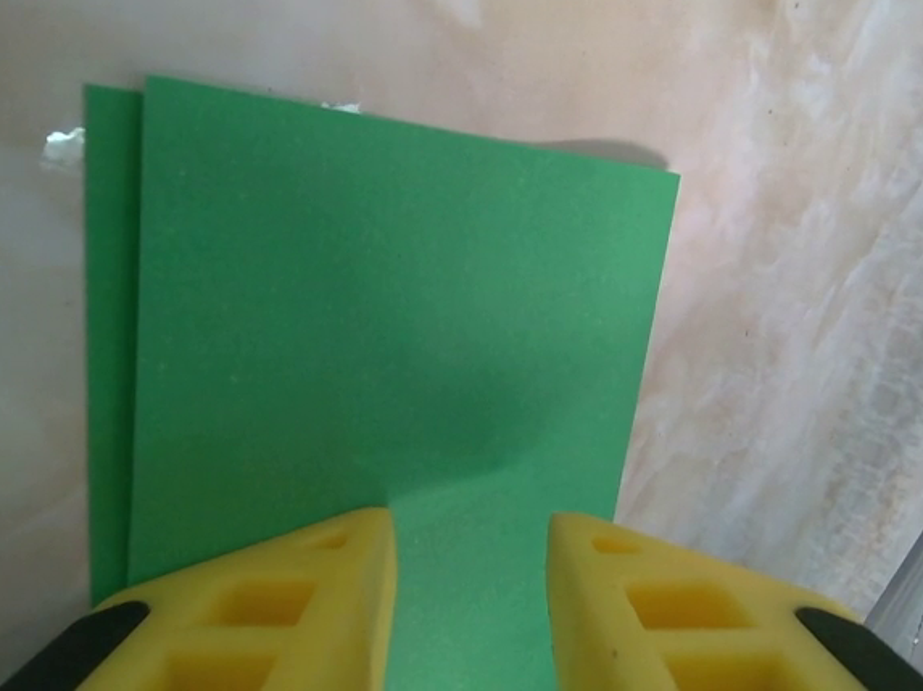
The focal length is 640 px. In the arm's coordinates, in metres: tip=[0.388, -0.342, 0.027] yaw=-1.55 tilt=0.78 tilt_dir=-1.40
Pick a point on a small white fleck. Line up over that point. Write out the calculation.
Small white fleck: pixel (62, 148)
Spot straight below the gripper: (434, 516)
Gap right in the picture ≈ -0.040 m
Gap up in the picture ≈ 0.059 m
Picture right, in the arm's axes = (cos(yaw), sin(yaw)) = (cos(-1.55), sin(-1.55)) = (0.021, -1.000)
Picture up, in the arm's axes = (-sin(yaw), cos(yaw)) = (1.000, 0.021)
Move = gap right * picture right + gap up * picture up = -0.040 * (0.021, -1.000) + 0.059 * (1.000, 0.021) = (0.058, 0.041) m
Goal = tip + move = (0.388, -0.342) + (0.058, 0.041) = (0.446, -0.301) m
Distance to move = sqrt(0.058^2 + 0.041^2) = 0.071 m
Already lined up (within 0.02 m)? 0.071 >= 0.02, so no
